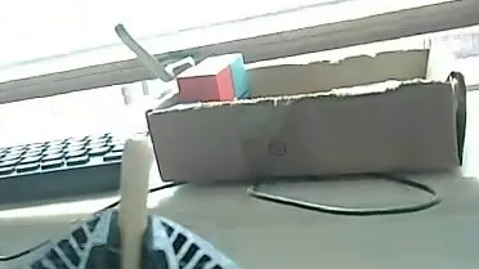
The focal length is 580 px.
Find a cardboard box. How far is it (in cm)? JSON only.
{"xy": [383, 112], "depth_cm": 30.6}
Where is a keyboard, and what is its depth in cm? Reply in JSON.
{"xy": [74, 166], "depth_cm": 39.9}
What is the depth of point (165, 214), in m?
0.357
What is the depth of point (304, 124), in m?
0.325
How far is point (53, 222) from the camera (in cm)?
38.7
